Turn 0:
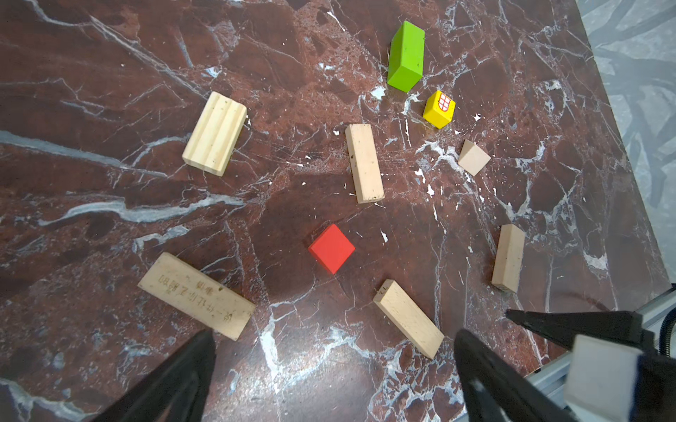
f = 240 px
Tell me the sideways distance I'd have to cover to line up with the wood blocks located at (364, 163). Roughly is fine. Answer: right by 3cm
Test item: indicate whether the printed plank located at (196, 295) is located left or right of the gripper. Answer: left
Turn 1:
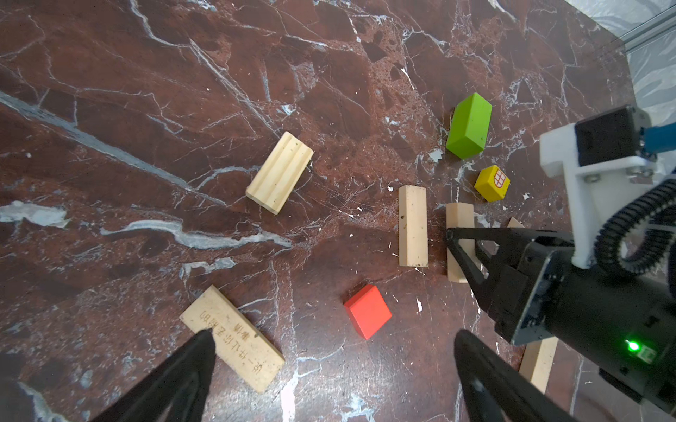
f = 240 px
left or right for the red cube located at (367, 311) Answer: right
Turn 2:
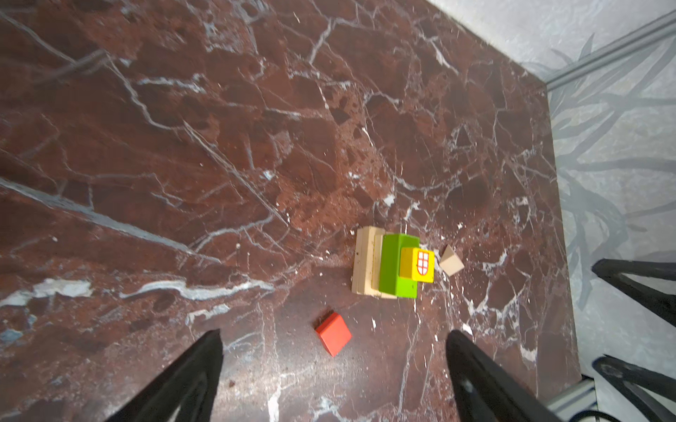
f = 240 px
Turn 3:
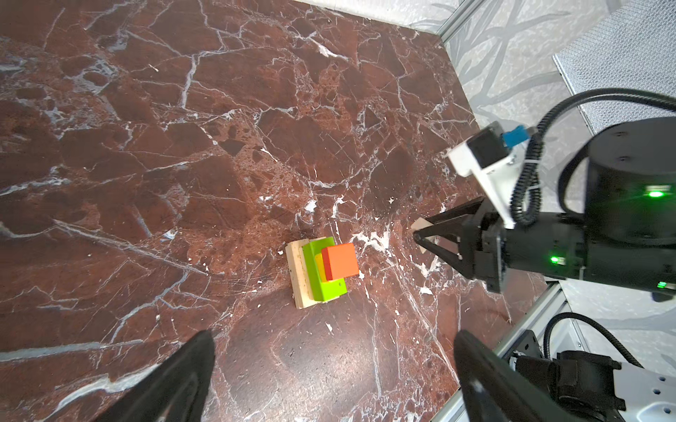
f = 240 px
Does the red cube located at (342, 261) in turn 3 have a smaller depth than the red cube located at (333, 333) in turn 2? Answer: yes
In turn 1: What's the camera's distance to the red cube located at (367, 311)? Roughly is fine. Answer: about 20cm
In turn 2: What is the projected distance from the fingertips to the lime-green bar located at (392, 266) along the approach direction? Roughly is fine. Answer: about 14cm
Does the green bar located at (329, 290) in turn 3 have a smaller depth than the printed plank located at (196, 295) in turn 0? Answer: no
